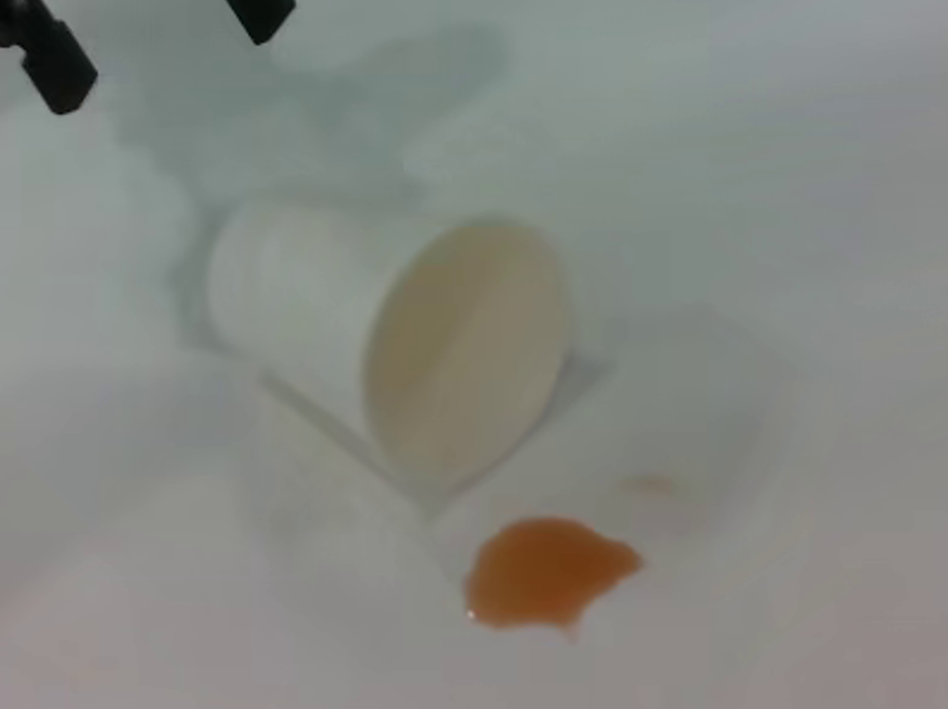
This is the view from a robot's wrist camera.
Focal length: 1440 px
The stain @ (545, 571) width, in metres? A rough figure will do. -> roughly 0.04 metres
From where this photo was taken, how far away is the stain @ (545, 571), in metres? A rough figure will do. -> The stain @ (545, 571) sits about 0.37 metres away.
